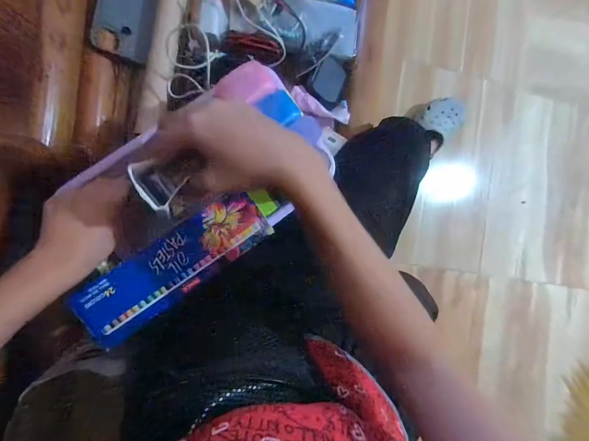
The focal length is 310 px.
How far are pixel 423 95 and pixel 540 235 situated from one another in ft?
1.911

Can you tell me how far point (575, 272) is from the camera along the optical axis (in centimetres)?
104.7

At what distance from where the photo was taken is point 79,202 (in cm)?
30.4

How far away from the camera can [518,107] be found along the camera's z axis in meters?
1.021

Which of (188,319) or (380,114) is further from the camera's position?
(380,114)

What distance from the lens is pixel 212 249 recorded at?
33.9cm

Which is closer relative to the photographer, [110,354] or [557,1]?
[110,354]

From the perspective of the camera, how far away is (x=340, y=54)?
1.525 ft

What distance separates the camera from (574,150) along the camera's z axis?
1074mm

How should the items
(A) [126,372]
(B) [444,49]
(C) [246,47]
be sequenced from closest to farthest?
(A) [126,372], (C) [246,47], (B) [444,49]

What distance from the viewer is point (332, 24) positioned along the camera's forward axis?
1.498 ft

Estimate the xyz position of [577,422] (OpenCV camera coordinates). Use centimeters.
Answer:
(88.3, 63.1, 96.3)

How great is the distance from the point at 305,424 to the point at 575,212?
130.5 cm

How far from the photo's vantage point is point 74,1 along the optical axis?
0.385 m

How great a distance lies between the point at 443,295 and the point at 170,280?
2.735ft

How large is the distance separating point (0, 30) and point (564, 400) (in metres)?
1.504

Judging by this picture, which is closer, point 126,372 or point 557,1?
point 126,372

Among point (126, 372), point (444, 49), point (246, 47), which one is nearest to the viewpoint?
point (126, 372)

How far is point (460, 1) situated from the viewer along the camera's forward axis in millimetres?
935

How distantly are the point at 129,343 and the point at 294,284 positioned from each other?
0.594 ft

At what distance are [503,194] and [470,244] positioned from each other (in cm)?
18.5

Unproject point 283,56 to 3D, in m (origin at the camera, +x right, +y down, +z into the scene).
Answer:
(-0.016, -0.237, 0.447)

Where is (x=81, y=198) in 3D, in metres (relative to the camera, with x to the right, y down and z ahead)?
(-0.211, -0.022, 0.304)
